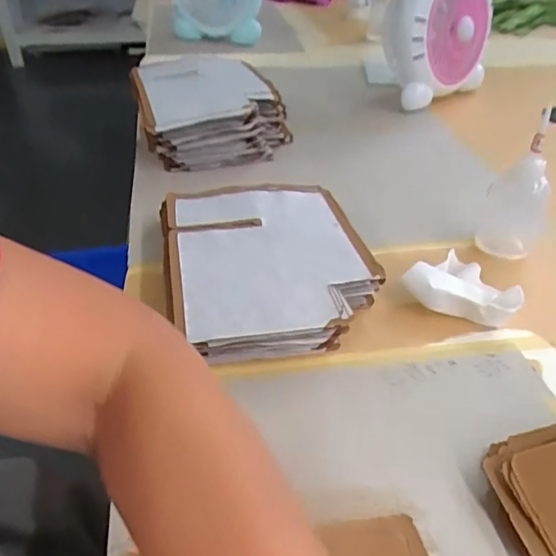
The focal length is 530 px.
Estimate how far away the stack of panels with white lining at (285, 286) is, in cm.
55.4
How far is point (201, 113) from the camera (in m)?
0.784
